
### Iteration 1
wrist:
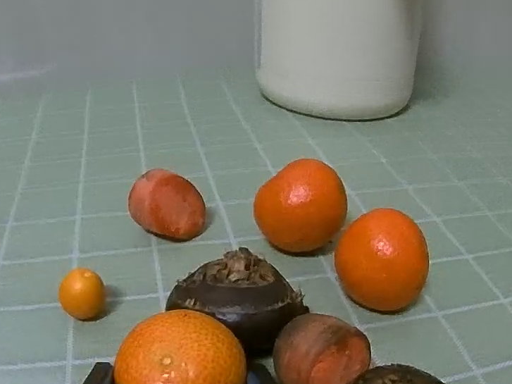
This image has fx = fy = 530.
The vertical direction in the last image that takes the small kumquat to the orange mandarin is down.

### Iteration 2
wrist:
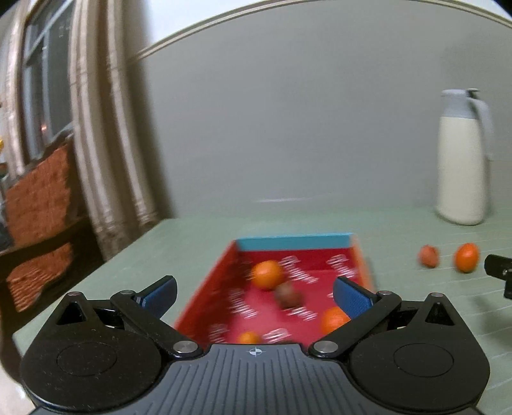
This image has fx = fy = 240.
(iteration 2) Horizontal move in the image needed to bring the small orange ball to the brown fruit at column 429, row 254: right.
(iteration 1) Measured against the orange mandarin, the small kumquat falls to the left in the image.
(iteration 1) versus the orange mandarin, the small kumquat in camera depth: farther
